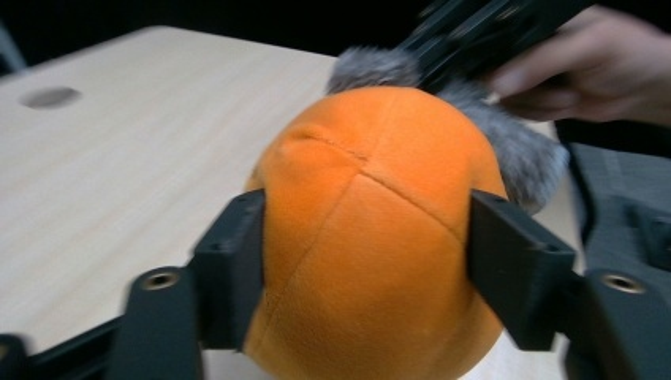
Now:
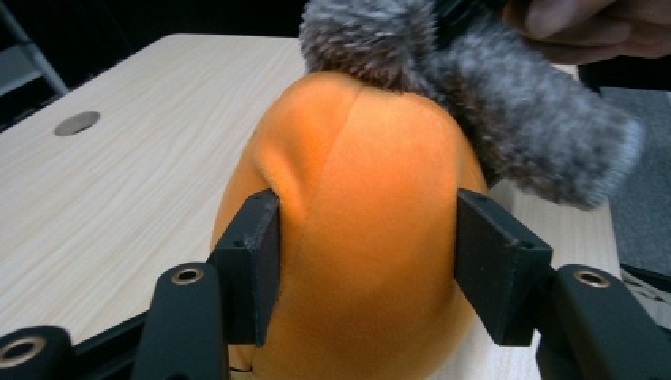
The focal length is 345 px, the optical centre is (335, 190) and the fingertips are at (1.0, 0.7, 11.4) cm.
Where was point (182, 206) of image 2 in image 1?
[166, 192]
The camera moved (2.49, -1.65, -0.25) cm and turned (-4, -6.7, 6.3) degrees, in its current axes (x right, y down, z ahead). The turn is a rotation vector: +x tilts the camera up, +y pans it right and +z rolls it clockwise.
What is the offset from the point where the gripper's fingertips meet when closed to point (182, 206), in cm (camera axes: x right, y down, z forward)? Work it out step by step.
In image 1: (166, 192)
Lens distortion: small
Without the rotation = (166, 192) rotated by (4, 6.7, -6.3) degrees = (213, 184)
Disparity in x = 213 - 182 = 31 px
Pixels from centre = 213 - 335 = -122 px
Depth = (focal length * move right - pixels from centre * move ahead) / disparity = (345 * 2.49 - (-122) * (-0.25)) / 31 = (859.05 - 30.5) / 31 = 828.55 / 31 = 26.7 cm
Right of the camera = (x - centre x) * depth / focal length = (182 - 335) * 26.7 / 345 = -11.8 cm
Down from the camera = (y - centre y) * depth / focal length = (206 - 190) * 26.7 / 345 = 1.2 cm
From the fingertips = (right, down, depth) - fingertips = (-11.8, 1.2, 26.7) - (1.0, 0.7, 11.4) = (-12.8, 0.5, 15.3) cm
Is that point where the fingertips would close? no
